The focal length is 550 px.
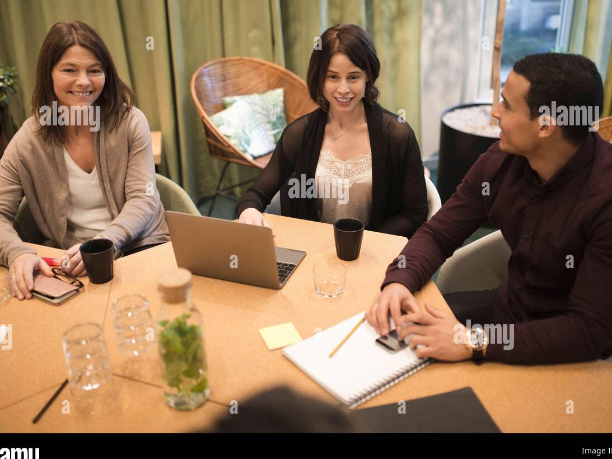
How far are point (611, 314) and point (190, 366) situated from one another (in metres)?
0.88

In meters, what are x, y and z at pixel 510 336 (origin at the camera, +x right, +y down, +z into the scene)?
(0.43, 0.22, 1.17)

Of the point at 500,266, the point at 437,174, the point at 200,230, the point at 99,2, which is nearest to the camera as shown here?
the point at 200,230

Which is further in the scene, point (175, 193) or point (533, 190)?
point (175, 193)

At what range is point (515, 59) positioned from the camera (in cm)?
418

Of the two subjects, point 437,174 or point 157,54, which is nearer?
point 157,54

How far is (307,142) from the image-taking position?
2102mm

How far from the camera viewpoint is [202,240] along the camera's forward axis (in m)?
1.41

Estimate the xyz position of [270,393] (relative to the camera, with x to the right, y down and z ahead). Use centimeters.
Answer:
(-7, 33, 111)

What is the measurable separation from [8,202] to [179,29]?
1921 millimetres

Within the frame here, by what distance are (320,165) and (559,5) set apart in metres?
2.76

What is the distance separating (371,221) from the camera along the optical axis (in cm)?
210

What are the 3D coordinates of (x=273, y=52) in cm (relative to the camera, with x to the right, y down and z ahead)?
(-21, -115, 356)

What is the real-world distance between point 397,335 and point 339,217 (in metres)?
0.94

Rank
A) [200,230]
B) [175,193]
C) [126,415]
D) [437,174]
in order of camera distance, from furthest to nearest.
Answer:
[437,174]
[175,193]
[200,230]
[126,415]

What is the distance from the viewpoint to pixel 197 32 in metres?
3.50

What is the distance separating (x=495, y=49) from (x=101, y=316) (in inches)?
111

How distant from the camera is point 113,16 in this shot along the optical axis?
320 centimetres

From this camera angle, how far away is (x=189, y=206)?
6.48 ft

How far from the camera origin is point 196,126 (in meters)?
3.64

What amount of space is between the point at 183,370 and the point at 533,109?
97 centimetres

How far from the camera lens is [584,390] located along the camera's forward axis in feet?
3.57
